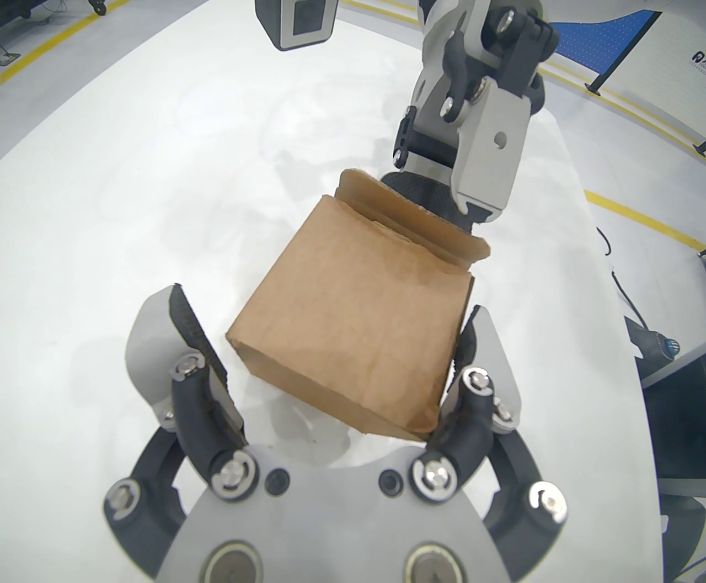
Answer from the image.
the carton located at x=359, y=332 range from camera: 9.9 cm
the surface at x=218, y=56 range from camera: 29.4 cm
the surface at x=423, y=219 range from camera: 11.2 cm
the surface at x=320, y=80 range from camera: 31.2 cm
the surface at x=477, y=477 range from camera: 16.0 cm
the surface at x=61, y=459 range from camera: 11.9 cm
